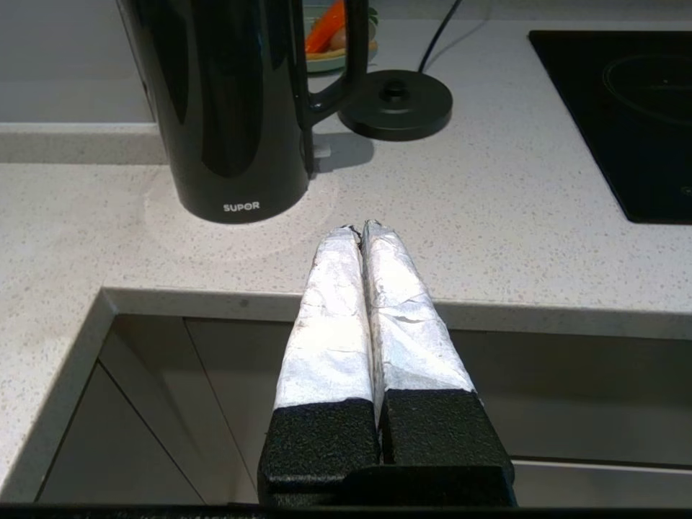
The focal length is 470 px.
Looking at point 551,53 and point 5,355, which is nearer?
point 5,355

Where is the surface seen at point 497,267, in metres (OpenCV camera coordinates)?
(0.131, 0.007, 0.418)

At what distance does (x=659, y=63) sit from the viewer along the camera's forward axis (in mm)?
652

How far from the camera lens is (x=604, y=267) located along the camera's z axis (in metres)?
0.417

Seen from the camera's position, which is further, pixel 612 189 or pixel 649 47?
pixel 649 47

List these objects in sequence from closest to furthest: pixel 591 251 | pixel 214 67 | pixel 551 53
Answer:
pixel 214 67
pixel 591 251
pixel 551 53

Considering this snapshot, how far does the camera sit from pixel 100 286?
408 millimetres

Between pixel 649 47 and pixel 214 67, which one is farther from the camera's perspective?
pixel 649 47

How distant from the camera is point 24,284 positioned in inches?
16.14

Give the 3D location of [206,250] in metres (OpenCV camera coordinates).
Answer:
(-0.131, -0.008, 0.434)

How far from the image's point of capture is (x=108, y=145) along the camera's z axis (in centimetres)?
48.5

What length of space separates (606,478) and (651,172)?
1.494ft

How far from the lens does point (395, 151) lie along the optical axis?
0.530 metres

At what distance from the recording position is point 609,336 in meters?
0.427

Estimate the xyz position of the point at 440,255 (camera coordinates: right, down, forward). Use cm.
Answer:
(8.4, -0.3, 42.6)

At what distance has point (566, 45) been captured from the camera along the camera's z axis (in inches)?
27.23

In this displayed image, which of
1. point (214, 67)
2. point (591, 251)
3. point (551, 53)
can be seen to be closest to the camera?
point (214, 67)

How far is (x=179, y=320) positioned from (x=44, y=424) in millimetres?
136

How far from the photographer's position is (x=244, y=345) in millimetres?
455

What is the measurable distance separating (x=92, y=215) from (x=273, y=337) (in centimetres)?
22.6

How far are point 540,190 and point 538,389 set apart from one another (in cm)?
21.0

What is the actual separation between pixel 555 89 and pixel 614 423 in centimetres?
42.0

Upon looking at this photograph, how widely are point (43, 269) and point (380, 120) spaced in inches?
15.07
